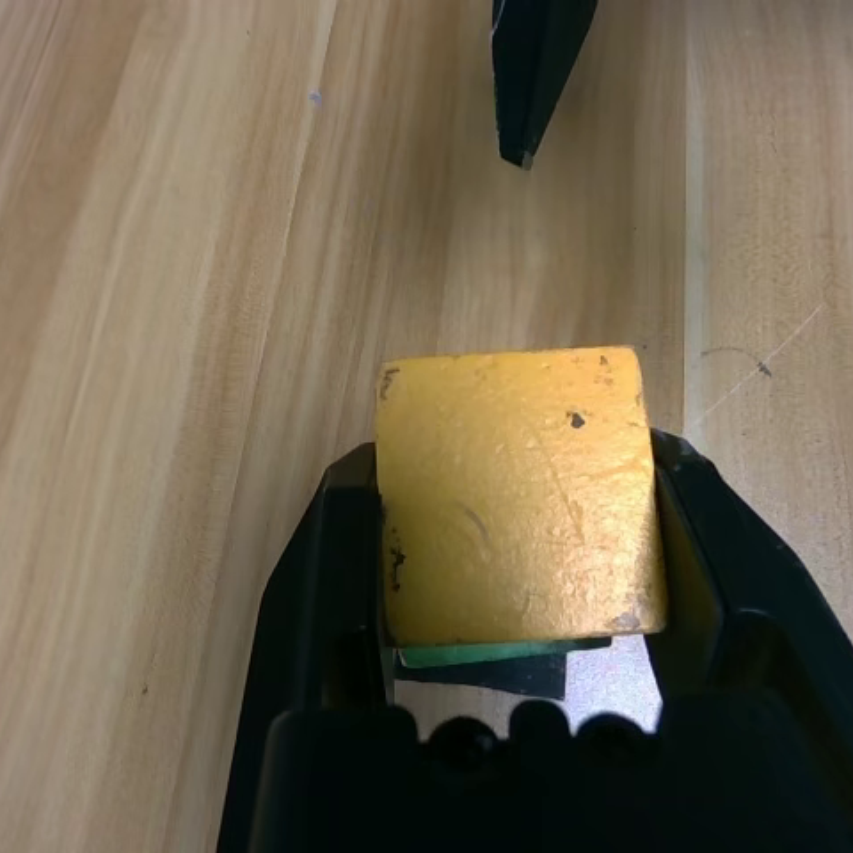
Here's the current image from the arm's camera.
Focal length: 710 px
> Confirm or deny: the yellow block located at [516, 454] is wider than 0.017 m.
yep
